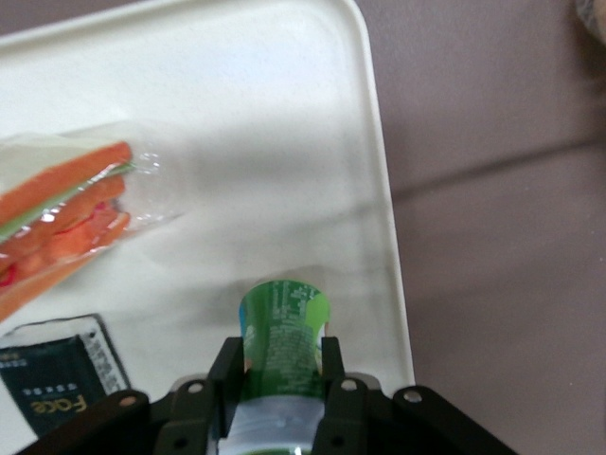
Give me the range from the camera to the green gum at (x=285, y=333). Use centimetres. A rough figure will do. 16 centimetres
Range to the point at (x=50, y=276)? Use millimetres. 158 millimetres
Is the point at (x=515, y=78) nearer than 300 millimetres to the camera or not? yes
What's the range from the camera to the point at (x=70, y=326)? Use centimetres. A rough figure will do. 21 centimetres
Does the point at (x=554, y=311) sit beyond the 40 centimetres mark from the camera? no
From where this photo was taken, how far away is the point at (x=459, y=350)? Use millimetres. 226 millimetres
